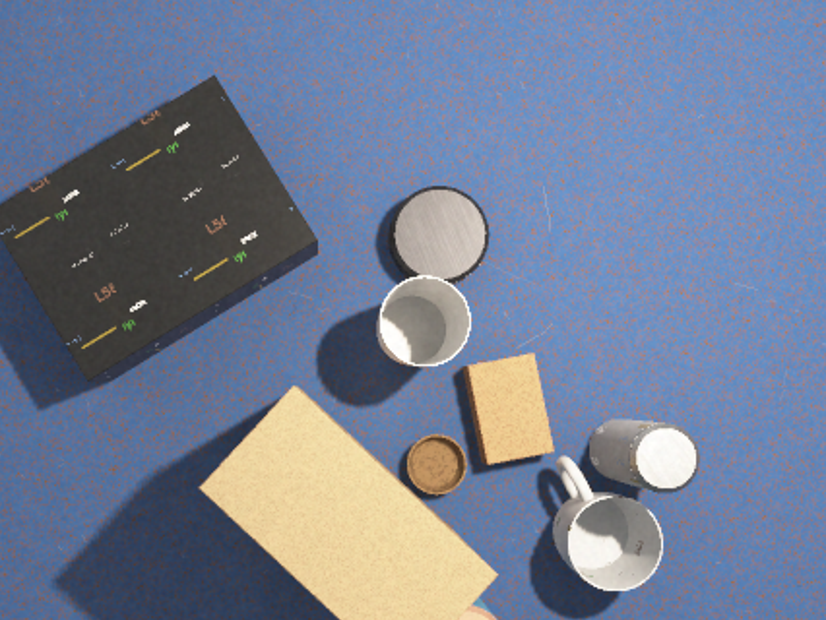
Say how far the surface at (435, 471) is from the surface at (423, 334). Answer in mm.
120
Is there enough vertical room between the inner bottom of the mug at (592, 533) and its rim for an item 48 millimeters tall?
Yep.
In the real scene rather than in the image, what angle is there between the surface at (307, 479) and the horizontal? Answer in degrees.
0
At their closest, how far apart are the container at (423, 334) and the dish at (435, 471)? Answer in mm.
61
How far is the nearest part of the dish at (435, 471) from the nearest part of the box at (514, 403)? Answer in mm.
15
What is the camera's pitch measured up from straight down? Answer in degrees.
7
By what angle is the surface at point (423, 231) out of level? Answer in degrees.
0
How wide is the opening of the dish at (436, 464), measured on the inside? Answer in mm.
47
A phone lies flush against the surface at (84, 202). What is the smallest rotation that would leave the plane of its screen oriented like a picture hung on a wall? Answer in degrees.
90
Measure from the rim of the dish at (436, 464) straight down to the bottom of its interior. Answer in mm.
14
